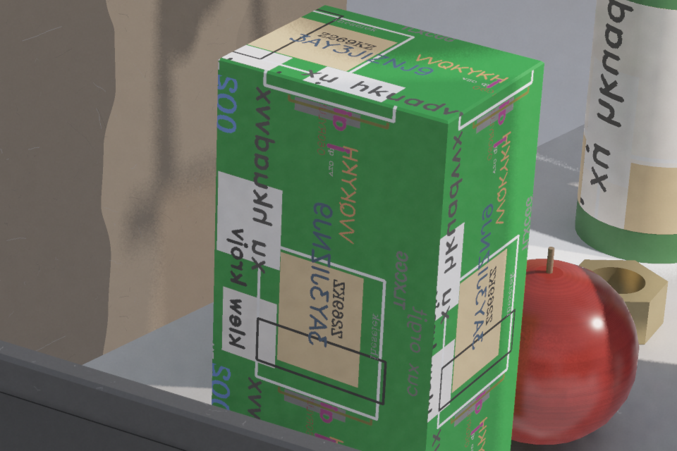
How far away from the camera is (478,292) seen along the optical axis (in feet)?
2.47

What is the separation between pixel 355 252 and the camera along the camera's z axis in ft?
2.42

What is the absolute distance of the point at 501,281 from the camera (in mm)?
769

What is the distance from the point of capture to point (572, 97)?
3188mm

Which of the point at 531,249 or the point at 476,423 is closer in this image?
the point at 476,423

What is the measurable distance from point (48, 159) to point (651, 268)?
418mm

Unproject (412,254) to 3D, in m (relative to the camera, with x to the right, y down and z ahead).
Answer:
(0.024, 0.009, 0.725)

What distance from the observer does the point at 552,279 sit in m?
0.83

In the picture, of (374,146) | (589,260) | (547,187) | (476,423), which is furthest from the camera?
(547,187)

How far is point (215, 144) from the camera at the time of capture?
1383 millimetres

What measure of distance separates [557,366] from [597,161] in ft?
0.66

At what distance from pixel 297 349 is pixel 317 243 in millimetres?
43

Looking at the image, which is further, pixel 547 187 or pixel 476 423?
pixel 547 187

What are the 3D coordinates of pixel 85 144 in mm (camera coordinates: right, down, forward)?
(-148, -47, 1292)

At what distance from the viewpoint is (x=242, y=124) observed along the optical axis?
0.74 m

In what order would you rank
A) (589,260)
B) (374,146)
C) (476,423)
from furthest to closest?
(589,260), (476,423), (374,146)

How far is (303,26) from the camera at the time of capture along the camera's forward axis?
2.525ft

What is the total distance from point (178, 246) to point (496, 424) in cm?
61.2

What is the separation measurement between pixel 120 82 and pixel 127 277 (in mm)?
131

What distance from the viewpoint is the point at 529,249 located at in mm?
1007

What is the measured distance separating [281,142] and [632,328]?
17.8cm

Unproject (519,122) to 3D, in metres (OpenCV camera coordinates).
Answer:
(0.061, -0.035, 0.745)

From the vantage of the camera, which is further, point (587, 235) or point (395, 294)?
point (587, 235)
